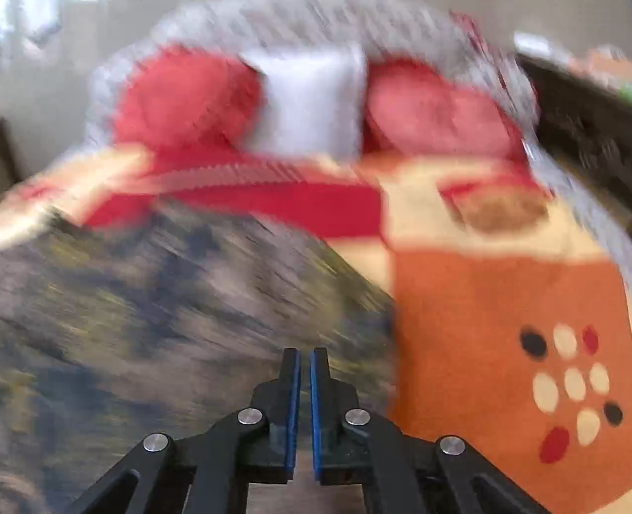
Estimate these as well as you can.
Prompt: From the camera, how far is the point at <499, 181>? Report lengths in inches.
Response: 13.8 in

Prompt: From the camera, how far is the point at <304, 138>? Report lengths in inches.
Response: 23.3 in

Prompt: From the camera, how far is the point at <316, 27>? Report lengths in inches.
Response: 24.4 in

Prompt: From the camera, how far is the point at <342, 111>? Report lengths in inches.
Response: 24.3 in

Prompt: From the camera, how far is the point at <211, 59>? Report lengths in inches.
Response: 20.5 in

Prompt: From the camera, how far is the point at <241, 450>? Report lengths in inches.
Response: 2.5 in

